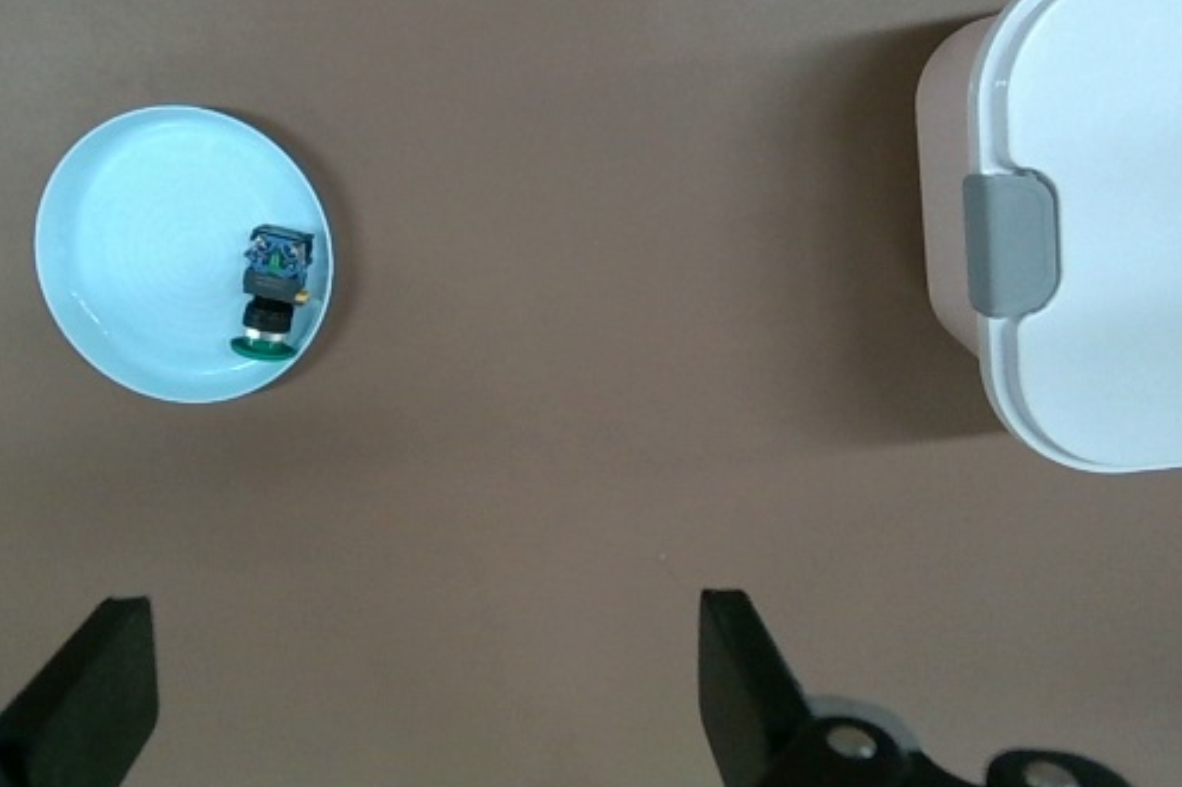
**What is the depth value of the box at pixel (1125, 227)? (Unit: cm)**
39.8 cm

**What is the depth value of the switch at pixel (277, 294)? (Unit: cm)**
55.1 cm

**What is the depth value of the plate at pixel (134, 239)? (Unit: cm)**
57.7 cm

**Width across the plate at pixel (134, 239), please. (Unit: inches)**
7.4 in

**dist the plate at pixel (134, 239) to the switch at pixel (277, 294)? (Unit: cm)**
10.5 cm

